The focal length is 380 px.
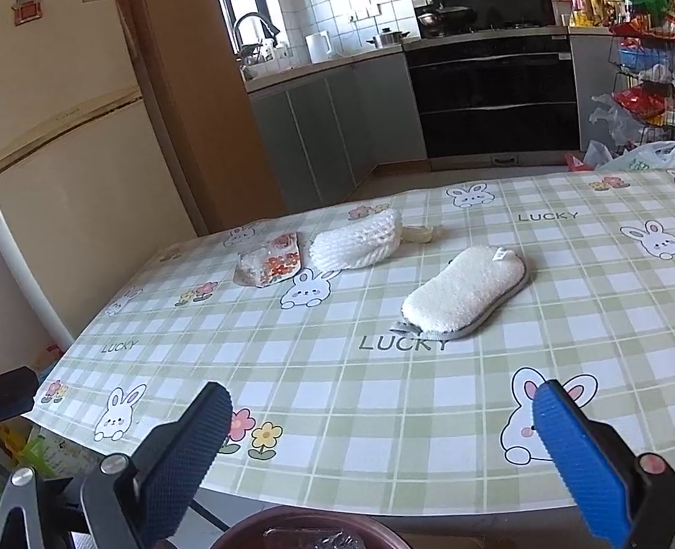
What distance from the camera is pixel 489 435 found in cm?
25.1

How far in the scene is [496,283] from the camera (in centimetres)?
37.3

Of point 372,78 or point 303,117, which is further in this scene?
point 372,78

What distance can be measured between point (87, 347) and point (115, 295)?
186 mm

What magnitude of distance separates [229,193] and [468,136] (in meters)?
1.50

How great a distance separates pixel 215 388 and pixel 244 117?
1175 mm

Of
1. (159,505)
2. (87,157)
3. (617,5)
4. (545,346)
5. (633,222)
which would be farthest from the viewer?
(617,5)

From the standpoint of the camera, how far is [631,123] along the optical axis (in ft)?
3.58

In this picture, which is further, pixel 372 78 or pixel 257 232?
pixel 372 78

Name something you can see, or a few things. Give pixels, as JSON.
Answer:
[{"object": "white foam net", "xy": [359, 247]}, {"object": "beige fridge", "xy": [59, 134]}]

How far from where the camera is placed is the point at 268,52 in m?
2.24

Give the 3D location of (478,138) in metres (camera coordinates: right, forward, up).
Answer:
(0.793, 1.961, 0.790)

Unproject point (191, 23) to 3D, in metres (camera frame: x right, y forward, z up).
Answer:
(-0.453, 0.863, 0.725)

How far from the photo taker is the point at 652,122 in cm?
99.9

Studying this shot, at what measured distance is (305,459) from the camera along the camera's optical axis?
0.28 m

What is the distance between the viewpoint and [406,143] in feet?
7.09

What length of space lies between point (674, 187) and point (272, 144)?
51.77 inches

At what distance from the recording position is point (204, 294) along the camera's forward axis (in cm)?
59.5
